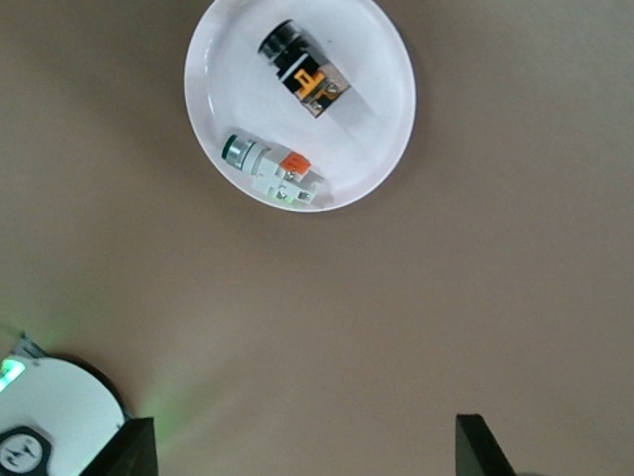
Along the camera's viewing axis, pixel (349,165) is 415 millimeters out.
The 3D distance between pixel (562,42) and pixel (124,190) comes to 392 millimeters.
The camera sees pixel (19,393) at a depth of 575 millimeters.
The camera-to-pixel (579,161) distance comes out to 372 millimeters.
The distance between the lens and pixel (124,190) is 492 millimeters.
